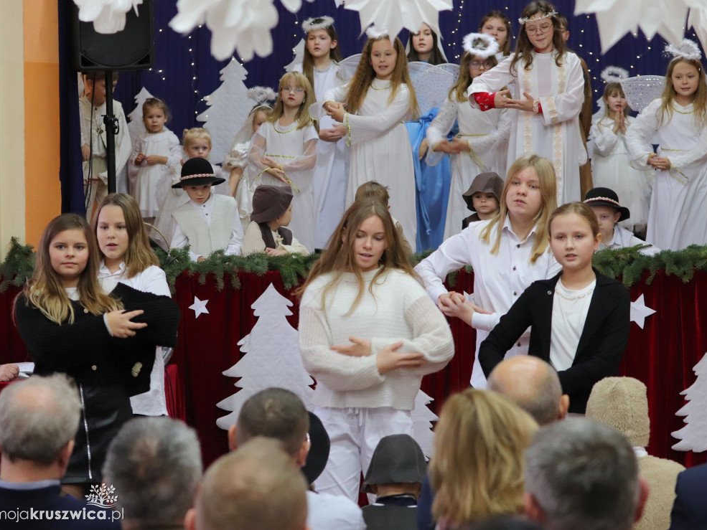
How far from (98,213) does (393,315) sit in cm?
172

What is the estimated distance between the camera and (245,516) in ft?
11.8

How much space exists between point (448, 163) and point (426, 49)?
120cm

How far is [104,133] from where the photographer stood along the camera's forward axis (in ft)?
57.0

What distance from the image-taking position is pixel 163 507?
14.3ft

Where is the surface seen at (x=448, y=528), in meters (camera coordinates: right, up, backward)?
(0.22, -0.60, -4.51)

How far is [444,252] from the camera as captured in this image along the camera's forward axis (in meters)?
9.59

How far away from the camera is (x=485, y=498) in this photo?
14.5 ft

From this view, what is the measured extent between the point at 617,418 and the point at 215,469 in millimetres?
2841

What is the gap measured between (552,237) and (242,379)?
3.43 metres

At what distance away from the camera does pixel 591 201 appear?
1271 centimetres

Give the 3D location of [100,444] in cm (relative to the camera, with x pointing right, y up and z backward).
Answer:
(-103, -73, -802)

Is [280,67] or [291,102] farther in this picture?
[280,67]

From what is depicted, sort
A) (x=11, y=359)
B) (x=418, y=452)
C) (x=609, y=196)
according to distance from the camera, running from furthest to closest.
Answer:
(x=609, y=196) > (x=11, y=359) > (x=418, y=452)

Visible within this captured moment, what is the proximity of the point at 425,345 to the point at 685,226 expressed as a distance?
7800 mm

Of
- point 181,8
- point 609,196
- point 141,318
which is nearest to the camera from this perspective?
point 181,8

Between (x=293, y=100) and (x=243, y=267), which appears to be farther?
(x=293, y=100)

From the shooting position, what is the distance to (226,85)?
21.9 metres

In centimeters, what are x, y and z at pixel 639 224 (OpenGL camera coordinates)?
(258, 37, -1781)

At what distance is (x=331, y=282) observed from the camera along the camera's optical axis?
27.8 feet

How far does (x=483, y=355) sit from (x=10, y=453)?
11.1 feet

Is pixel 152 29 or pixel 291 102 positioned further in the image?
pixel 291 102

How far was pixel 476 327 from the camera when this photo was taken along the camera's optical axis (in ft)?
28.7
